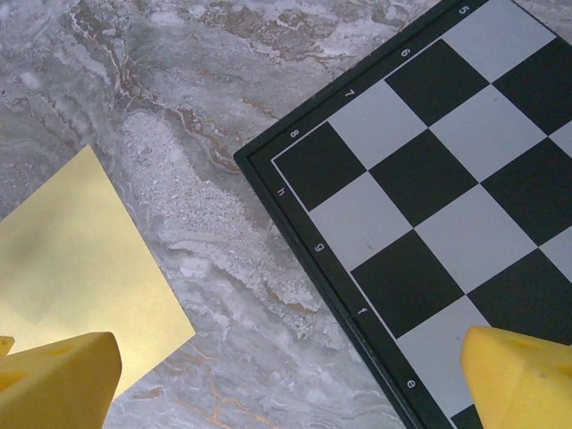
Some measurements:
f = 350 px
The spot at (322,306) — depth? [centimeters]
The depth is 22.3 cm.
The checkered board seen at (447,179) — depth? [centimeters]
The depth is 18.1 cm.
The spot at (197,164) — depth? [centimeters]
The depth is 27.2 cm.
The spot at (365,360) — depth? [centimeters]
The depth is 17.1 cm.
